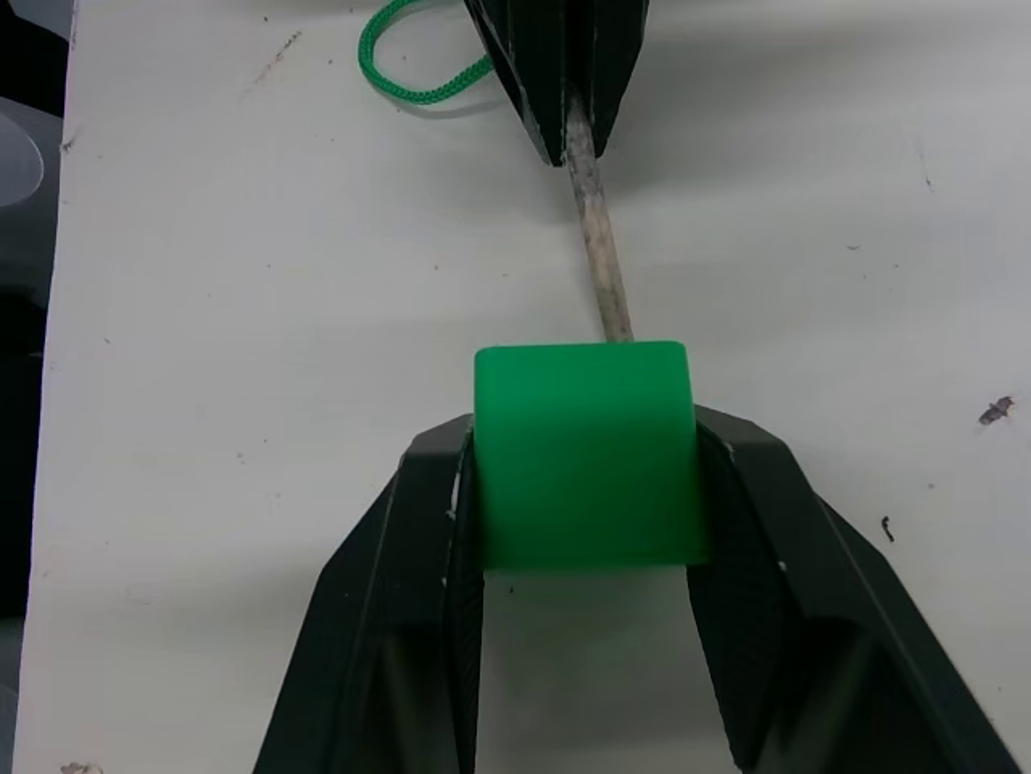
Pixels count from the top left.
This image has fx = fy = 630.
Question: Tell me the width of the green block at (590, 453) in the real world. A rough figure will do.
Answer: About 3 centimeters, judging by the image.

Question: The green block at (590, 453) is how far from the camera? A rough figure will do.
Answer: 8 centimeters.

